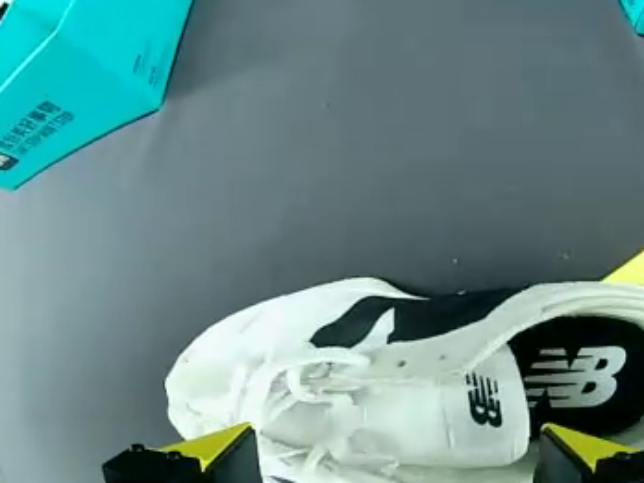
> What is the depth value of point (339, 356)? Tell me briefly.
Depth: 141mm.
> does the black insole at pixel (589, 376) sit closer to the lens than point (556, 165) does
yep
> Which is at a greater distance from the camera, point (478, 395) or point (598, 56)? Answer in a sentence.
That's point (598, 56).
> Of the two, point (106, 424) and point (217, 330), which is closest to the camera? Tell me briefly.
Looks like point (217, 330).
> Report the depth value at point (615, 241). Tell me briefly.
Estimated at 179mm.
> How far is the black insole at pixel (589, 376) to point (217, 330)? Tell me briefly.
Straight line: 196mm.
